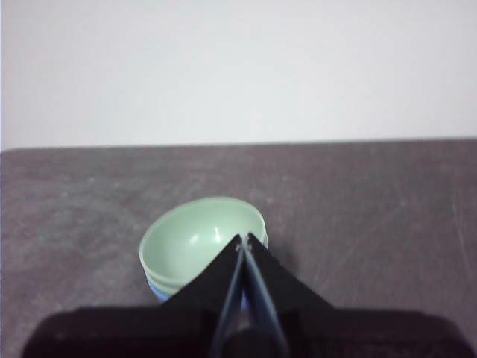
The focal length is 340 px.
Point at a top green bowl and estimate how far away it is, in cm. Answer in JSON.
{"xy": [188, 236], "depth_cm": 43.0}
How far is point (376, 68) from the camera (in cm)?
69.4
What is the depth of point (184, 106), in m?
0.824
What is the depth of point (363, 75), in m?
0.705
